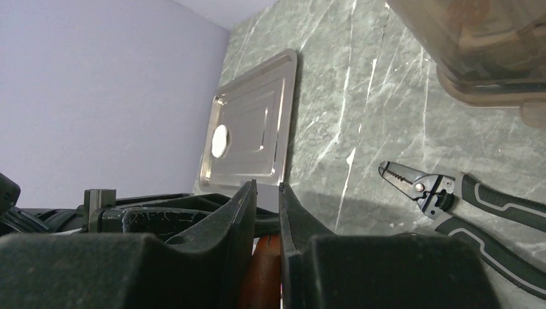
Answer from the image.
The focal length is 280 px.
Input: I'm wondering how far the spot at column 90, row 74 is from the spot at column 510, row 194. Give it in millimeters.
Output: 751
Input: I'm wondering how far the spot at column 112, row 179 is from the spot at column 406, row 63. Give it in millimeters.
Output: 673
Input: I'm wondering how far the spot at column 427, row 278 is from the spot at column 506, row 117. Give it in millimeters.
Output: 253
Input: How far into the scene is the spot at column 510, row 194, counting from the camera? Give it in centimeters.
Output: 20.7
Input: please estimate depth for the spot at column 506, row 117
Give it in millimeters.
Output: 218
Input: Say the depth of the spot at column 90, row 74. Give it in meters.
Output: 0.618
